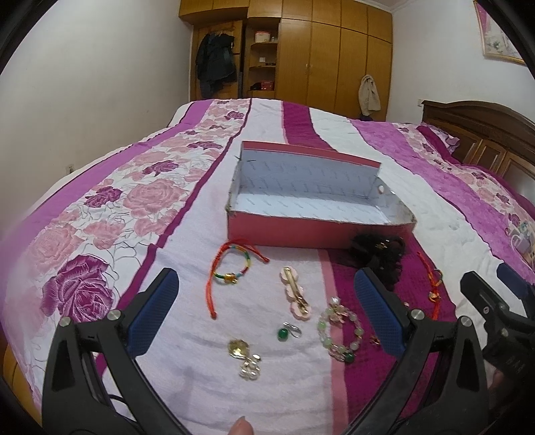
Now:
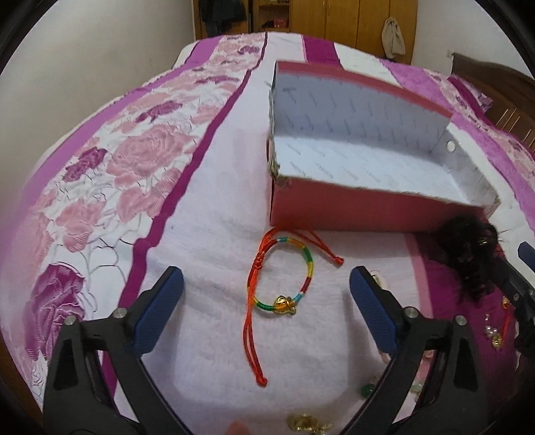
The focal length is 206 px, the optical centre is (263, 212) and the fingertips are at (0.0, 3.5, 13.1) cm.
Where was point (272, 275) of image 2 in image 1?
[226, 265]
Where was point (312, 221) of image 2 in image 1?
[252, 238]
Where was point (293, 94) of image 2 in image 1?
[254, 164]
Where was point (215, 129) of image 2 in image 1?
[201, 186]
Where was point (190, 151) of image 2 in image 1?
[183, 199]
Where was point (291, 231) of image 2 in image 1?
[239, 244]
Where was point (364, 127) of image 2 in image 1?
[307, 184]
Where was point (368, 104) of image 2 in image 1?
[310, 168]
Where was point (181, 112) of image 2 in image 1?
[177, 171]
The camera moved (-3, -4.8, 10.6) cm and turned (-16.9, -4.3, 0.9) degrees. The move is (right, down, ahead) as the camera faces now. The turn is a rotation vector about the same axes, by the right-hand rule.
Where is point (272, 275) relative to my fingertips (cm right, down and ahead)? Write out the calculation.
Match in image 1: (226, 265)
Lens distortion: small
With the camera's turn undone = (226, 265) rotated by (16.9, 4.3, -0.9) degrees = (243, 203)
Parallax in y = 203 - 275 = -72 px
Pixels from centre = 203 - 212 = -9 px
Depth = (focal length * move down - pixels from centre * move ahead) / parallax = (206 * (-4.8) - (-9) * 10.6) / (-72) = (-988.8 - (-95.4)) / (-72) = -893.4 / (-72) = 12.4 cm
Right of the camera = (x - centre x) * depth / focal length = (272 - 263) * 12.4 / 206 = 0.5 cm
Down from the camera = (y - centre y) * depth / focal length = (275 - 212) * 12.4 / 206 = 3.8 cm
Offset = (right, down, depth) - fingertips = (0.5, 3.8, 12.4) - (0.0, 3.5, 13.1) = (0.5, 0.3, -0.7) cm
Would closing now pinch that exact spot? yes
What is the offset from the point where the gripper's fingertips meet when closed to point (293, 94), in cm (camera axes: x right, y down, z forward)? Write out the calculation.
Match in image 1: (254, 164)
Lens distortion: too large to triangulate
Depth ~ 21.1 cm
Right of the camera ~ 3.5 cm
Down from the camera ~ -13.9 cm
Offset = (right, down, depth) - fingertips = (3.5, -13.9, 21.1) - (0.0, 3.5, 13.1) = (3.5, -17.4, 8.0) cm
Would closing now pinch that exact spot? no
